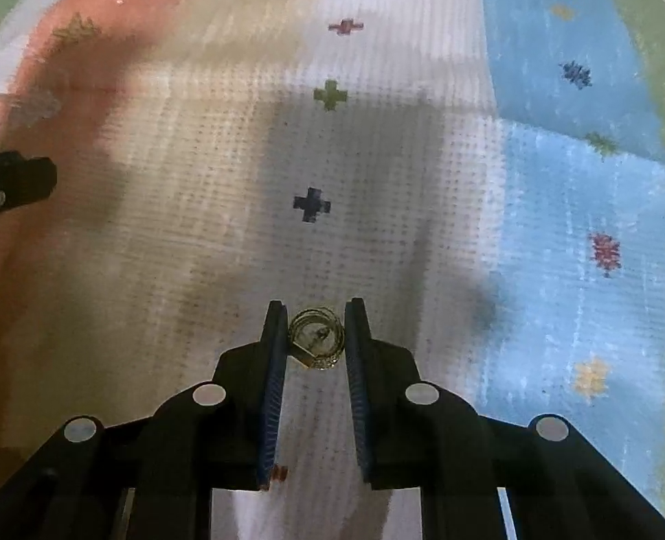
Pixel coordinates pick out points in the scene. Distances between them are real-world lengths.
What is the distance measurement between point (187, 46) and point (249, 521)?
24.5 centimetres

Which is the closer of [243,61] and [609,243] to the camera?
[609,243]

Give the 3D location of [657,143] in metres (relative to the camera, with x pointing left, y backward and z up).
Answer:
(-0.191, -0.185, 0.066)

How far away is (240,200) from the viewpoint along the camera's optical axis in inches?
7.25

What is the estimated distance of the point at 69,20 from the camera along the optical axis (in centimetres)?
22.1

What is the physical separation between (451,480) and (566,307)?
13.5 cm

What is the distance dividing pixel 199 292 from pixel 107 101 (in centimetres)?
12.9

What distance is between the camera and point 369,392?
86mm

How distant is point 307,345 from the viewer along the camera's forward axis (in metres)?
0.12

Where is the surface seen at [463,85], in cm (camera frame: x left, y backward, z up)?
(-6.8, -19.3, 9.2)

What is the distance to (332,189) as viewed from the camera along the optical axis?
18.4 centimetres

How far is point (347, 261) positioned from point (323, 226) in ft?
0.06

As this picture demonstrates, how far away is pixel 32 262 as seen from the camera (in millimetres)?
175

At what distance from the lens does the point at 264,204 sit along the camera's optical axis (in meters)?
0.18

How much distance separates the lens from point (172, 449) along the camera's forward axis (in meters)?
0.07

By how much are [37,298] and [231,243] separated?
104 millimetres

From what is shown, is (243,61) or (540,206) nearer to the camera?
(540,206)

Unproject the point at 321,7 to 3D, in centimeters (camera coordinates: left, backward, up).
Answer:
(0.6, -21.4, 15.4)

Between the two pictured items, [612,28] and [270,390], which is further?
[612,28]

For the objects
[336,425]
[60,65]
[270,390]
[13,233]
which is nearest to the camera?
[270,390]

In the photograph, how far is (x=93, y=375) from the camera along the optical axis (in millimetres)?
164

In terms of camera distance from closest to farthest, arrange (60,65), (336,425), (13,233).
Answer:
(336,425), (13,233), (60,65)

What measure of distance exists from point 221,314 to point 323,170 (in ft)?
0.26
